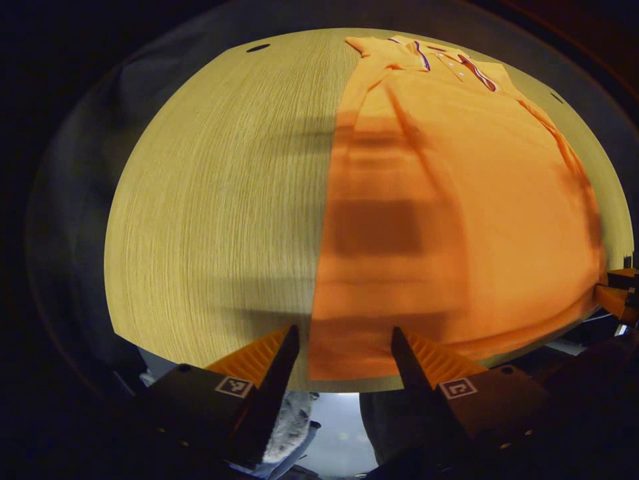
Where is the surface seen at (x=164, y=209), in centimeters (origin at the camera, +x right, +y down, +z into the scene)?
(-17.1, -3.8, 18.6)

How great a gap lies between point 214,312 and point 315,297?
3.57 inches

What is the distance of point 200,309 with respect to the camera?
0.159m

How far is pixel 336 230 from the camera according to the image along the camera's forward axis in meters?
0.156

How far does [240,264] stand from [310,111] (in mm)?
179

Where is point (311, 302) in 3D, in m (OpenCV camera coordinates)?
(-0.007, 0.051, 0.149)

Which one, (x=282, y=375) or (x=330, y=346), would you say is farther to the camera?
(x=330, y=346)

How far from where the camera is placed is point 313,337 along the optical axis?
14.3 cm

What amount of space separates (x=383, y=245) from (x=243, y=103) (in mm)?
251

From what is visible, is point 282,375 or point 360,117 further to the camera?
point 360,117

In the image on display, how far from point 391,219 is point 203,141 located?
0.744ft

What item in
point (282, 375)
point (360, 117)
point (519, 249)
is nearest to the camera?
point (282, 375)

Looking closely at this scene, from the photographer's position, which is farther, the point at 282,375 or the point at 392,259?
the point at 392,259

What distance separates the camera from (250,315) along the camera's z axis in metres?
0.153

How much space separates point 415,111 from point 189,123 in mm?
288

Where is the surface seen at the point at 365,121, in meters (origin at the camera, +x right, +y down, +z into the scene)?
(0.040, -0.130, 0.171)

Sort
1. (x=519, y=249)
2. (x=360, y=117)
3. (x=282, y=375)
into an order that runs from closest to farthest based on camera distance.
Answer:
1. (x=282, y=375)
2. (x=519, y=249)
3. (x=360, y=117)

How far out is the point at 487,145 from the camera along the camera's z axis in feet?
0.480

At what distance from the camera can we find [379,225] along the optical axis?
0.496ft

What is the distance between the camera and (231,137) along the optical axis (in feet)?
0.624

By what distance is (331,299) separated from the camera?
0.482 ft

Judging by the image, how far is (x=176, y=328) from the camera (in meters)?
0.161

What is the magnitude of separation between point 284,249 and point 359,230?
58mm
